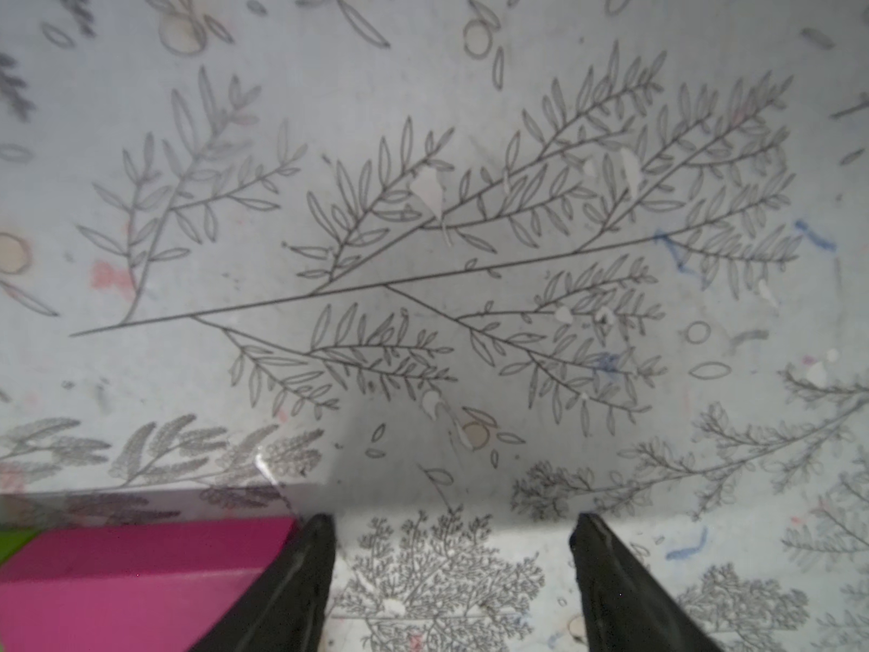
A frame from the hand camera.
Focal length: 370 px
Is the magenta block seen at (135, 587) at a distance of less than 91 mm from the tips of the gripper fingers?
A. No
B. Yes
B. Yes
